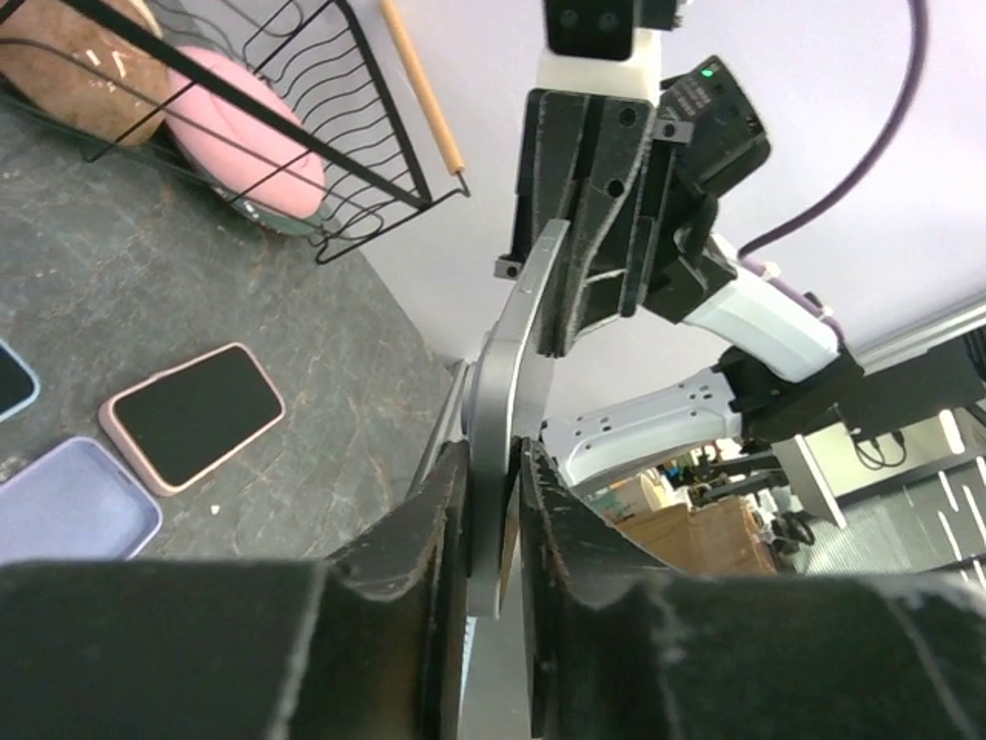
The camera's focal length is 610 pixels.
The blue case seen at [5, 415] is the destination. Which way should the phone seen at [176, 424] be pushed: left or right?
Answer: left
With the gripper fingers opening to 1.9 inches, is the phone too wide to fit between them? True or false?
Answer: true
